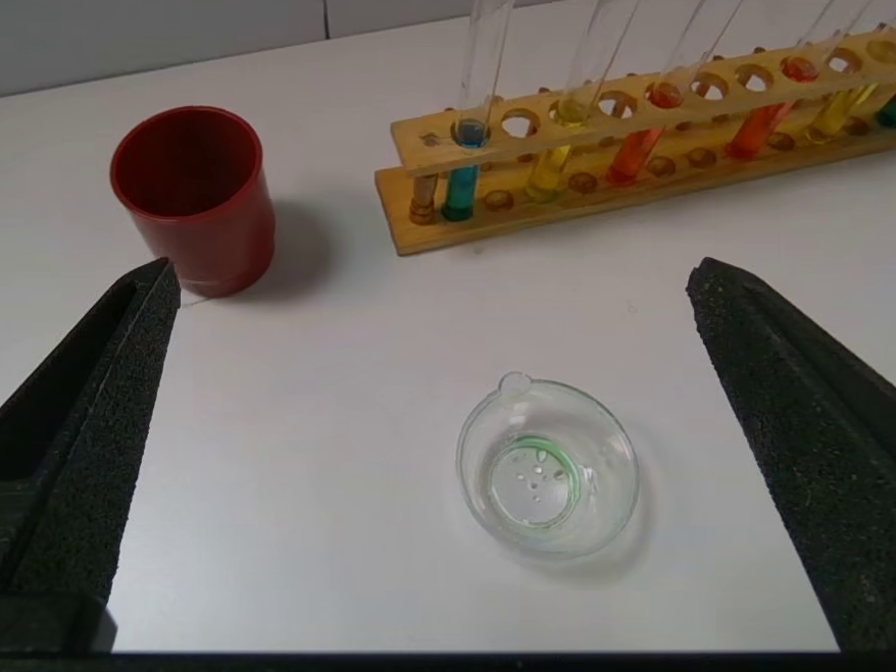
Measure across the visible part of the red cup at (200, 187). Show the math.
True size ≈ 11.2 cm
Edge pixels: (155, 116), (258, 278)
Size in the image = √((258 - 155)² + (278 - 116)²) = 192 px
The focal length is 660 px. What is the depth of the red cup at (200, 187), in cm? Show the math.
Distance = focal length × true size / size in the image = 660 × 11.2 / 192 = 38.5 cm
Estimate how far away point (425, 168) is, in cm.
36.0
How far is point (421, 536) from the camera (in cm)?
34.5
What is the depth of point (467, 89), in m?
0.328
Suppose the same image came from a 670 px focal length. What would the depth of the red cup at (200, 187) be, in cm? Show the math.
Distance = focal length × true size / size in the image = 670 × 11.2 / 192 = 39.1 cm
